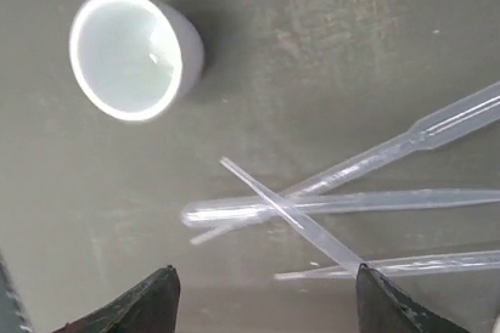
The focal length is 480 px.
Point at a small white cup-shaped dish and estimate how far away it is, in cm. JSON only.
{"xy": [136, 51], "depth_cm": 18.8}
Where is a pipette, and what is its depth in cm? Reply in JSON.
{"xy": [495, 101], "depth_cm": 17.3}
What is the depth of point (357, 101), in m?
0.188
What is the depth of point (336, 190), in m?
0.203
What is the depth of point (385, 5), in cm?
17.2
